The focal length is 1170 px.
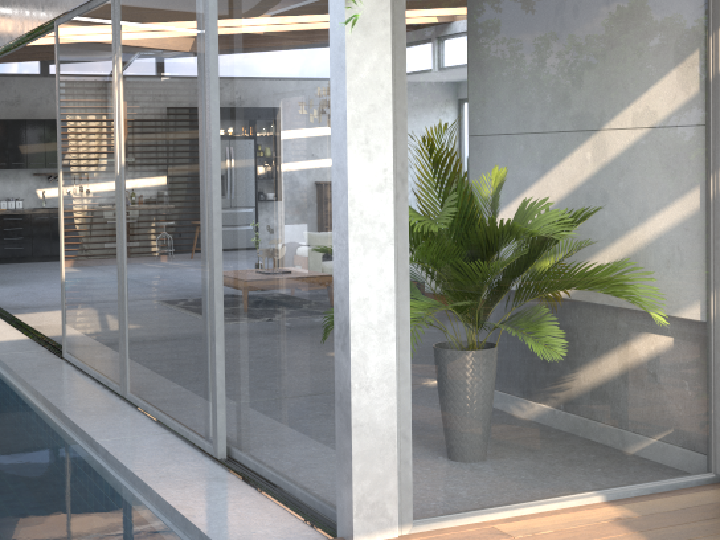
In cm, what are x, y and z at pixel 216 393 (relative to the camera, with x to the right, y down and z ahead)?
(-76, 65, 619)

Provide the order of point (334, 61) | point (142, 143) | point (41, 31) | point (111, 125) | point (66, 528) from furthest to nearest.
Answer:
point (41, 31)
point (111, 125)
point (142, 143)
point (66, 528)
point (334, 61)

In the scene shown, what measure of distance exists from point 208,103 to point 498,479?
2.43m

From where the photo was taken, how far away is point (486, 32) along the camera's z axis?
4.97 meters

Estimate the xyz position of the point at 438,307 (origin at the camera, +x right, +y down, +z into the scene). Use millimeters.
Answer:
(328, 156, 4967)

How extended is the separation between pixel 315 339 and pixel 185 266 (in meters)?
1.56

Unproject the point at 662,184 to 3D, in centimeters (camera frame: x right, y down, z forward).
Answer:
(139, -40, 546)

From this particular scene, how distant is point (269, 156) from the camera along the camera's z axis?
5.62 m

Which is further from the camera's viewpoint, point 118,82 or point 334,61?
point 118,82

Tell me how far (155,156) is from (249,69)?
4.62 ft

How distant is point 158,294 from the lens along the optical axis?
7.06 metres

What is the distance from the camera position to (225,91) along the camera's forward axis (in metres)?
6.10

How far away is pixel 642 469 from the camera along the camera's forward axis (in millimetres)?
5525

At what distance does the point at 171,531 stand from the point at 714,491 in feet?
8.13

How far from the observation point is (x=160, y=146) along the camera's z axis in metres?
6.87

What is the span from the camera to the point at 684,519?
16.8ft

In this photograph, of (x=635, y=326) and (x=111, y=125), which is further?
(x=111, y=125)

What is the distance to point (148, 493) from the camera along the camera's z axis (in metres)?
5.77

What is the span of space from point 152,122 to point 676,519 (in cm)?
374

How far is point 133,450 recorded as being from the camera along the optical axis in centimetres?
646

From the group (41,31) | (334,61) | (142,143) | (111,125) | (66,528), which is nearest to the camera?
(334,61)

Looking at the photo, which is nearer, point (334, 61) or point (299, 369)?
point (334, 61)

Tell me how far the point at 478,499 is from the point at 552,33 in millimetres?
2040
